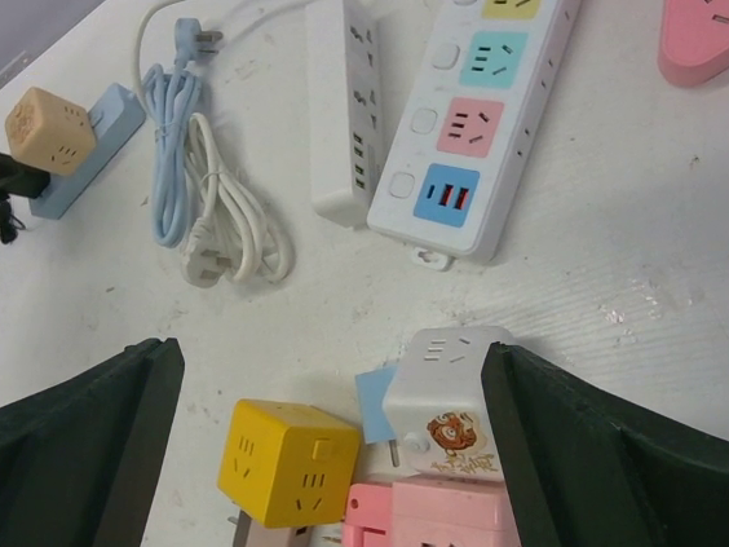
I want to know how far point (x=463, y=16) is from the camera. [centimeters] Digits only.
34.6
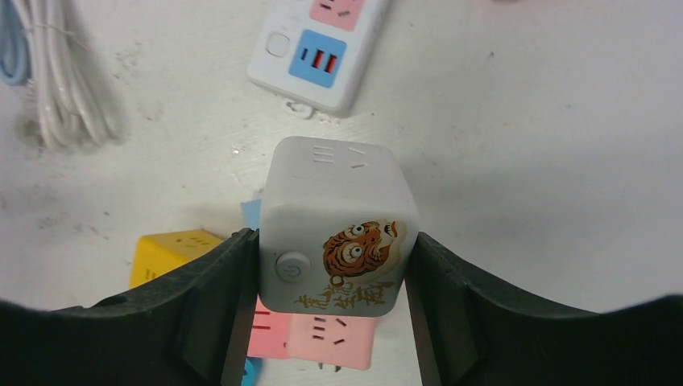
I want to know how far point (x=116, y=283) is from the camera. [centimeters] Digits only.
32.0
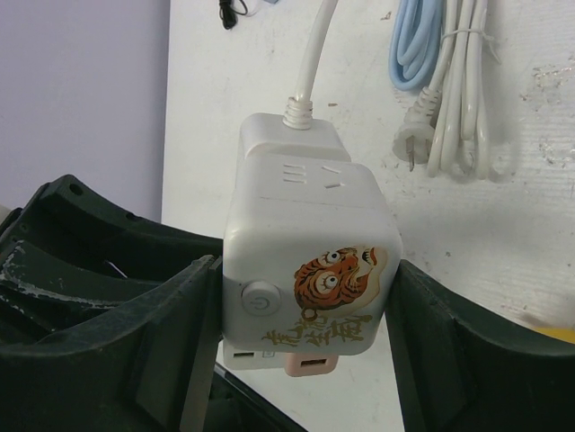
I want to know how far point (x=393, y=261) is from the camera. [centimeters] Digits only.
12.0
